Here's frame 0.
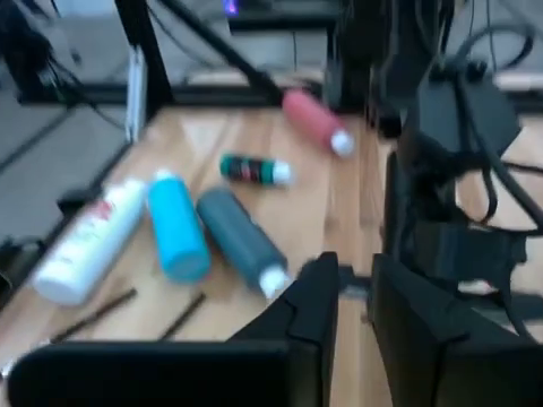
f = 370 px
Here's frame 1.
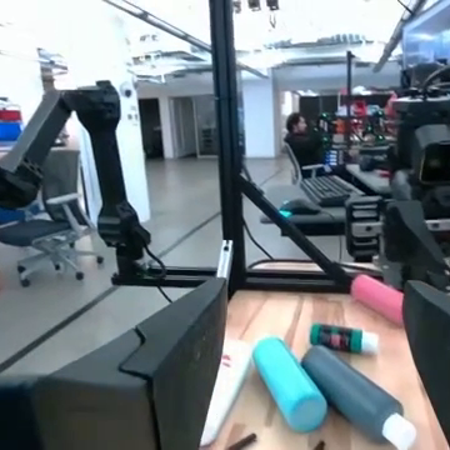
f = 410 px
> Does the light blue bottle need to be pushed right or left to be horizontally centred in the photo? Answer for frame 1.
left
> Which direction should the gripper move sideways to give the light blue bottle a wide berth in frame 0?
right
